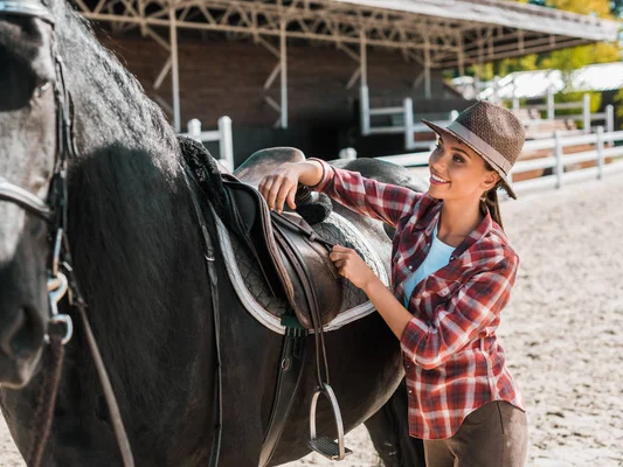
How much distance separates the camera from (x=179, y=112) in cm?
1524

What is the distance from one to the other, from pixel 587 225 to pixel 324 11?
7.97m

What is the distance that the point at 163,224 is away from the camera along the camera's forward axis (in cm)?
161

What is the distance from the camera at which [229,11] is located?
50.1 feet

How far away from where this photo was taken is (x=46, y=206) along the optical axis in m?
1.22

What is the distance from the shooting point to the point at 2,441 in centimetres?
374

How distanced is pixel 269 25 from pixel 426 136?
4.20 metres

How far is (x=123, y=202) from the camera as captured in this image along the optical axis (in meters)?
1.49

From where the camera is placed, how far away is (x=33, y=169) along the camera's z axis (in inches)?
47.1

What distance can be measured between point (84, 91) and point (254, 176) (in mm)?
968

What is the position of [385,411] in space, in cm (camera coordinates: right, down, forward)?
(28, 67, 285)

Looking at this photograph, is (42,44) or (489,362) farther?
(489,362)

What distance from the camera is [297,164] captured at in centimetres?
217

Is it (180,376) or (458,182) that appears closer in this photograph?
(180,376)

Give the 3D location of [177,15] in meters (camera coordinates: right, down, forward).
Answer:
(-2.94, -4.76, 16.57)

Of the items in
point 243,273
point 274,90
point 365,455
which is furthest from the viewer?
point 274,90

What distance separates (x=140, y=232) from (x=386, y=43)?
18911mm

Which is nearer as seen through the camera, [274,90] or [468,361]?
[468,361]

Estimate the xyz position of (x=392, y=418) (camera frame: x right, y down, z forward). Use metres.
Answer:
(0.30, 0.69, 2.84)

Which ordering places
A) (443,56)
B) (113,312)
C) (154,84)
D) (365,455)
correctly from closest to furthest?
(113,312)
(365,455)
(154,84)
(443,56)

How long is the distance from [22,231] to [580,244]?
8935mm

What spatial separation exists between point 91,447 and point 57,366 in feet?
0.70

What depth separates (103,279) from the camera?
147 centimetres
